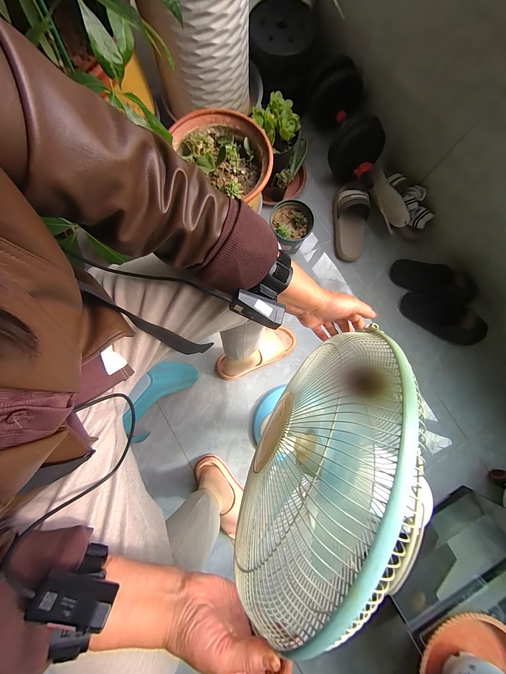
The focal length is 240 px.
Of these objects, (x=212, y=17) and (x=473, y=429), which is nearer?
(x=212, y=17)

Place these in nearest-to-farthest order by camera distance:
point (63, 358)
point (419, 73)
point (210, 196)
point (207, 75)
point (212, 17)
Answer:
point (63, 358)
point (210, 196)
point (212, 17)
point (207, 75)
point (419, 73)

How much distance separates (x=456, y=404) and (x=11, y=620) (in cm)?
106.0

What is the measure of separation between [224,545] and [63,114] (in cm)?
95.3

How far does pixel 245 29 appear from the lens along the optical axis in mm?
625

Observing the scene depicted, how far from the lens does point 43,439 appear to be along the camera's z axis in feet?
0.67

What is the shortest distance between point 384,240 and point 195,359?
2.586ft

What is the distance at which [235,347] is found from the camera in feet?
1.85

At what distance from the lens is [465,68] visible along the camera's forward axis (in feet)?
2.03

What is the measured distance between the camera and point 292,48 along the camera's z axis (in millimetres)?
730

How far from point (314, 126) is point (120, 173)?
1.04 metres

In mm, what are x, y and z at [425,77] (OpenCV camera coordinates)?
(517, -777, 709)

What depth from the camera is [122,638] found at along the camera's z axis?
24.5 centimetres

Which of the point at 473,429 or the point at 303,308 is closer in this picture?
the point at 303,308

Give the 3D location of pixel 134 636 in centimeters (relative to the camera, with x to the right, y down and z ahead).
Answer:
(-12.4, 31.4, 24.8)

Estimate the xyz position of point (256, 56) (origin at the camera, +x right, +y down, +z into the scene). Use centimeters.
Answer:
(1.1, -93.1, 78.5)

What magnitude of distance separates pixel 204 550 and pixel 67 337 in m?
0.48

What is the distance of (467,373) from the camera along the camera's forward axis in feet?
2.59

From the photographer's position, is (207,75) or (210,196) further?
(207,75)

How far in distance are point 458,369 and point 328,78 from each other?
1.04 meters

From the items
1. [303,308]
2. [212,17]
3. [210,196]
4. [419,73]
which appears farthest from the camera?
[419,73]

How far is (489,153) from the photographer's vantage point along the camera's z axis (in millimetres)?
642

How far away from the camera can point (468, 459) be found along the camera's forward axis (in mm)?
782
